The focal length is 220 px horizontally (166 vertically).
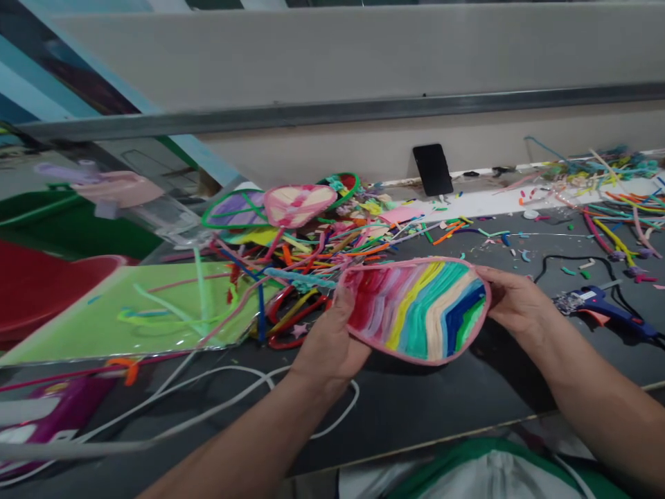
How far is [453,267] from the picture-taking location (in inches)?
9.51

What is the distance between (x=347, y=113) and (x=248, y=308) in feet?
1.612

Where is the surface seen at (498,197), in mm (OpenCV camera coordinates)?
(416, -192, 477)

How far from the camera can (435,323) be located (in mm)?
254

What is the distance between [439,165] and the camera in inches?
20.18

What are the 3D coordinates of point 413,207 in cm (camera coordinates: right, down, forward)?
(19.2, -14.7, 54.9)

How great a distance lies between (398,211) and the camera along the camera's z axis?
548mm

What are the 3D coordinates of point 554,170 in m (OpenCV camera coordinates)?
(0.587, -0.306, 0.430)

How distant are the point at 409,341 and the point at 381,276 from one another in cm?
11.1

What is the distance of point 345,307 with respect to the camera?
25.4cm

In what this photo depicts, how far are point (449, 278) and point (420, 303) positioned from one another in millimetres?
55

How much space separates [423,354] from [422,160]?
1.829ft

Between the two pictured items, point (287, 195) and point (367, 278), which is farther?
point (287, 195)

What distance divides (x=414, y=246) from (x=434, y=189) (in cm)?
23.3

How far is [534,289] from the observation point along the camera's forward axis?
0.179 metres

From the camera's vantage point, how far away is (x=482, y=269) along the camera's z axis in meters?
0.222

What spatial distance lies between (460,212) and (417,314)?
374mm

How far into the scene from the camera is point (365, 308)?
27.3 cm

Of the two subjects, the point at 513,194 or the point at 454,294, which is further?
the point at 513,194

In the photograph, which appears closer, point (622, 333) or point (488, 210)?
point (622, 333)

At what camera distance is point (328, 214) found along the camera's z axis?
612mm
